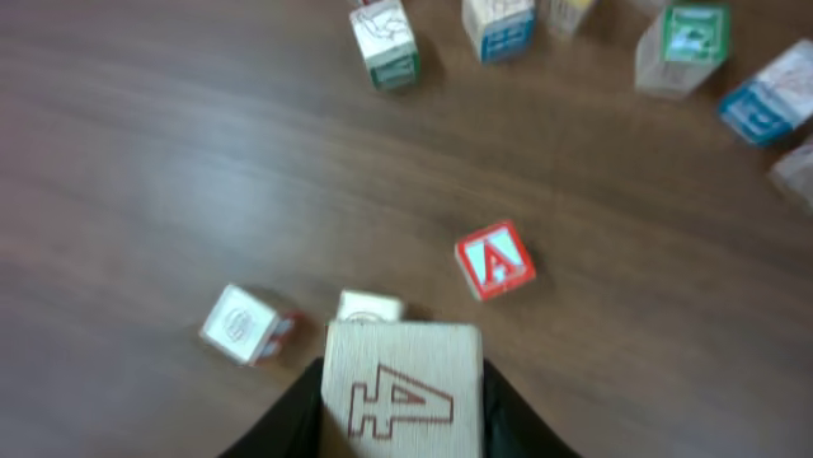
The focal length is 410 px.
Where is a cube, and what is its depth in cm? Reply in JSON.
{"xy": [494, 260], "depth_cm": 19.8}
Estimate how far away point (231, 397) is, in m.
0.232
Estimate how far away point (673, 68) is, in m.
0.213
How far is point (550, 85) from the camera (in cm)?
24.1
